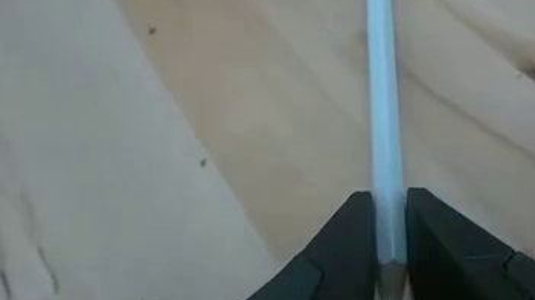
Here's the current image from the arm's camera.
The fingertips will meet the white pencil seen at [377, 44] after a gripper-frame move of 3 mm to the left, 32 mm up and 19 mm forward.
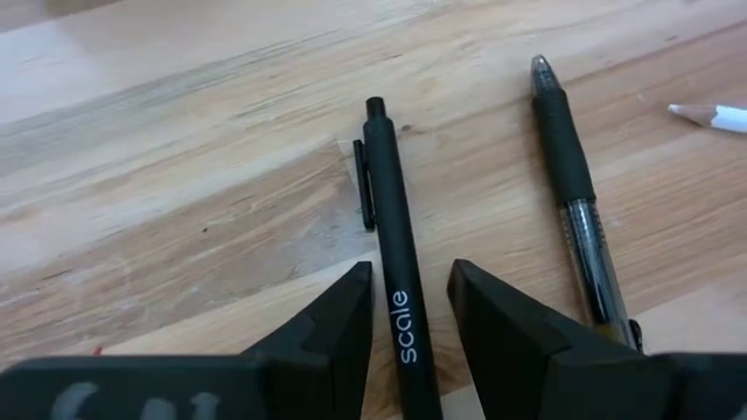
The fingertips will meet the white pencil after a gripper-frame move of 95 mm to the right, 44 mm up and 25 mm forward.
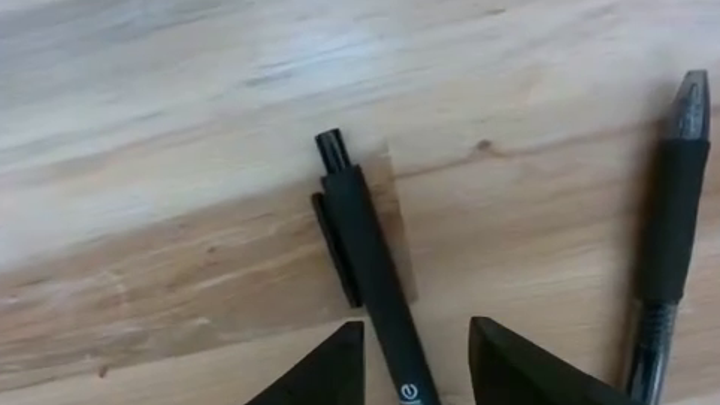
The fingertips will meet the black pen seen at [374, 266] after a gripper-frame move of 9 mm to the left, 13 mm up and 13 mm forward.
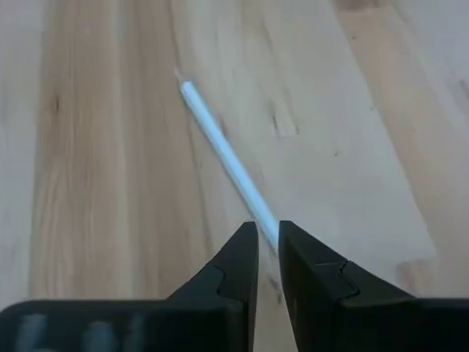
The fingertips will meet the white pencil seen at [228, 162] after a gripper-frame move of 15 mm to the left, 10 mm up and 47 mm forward.
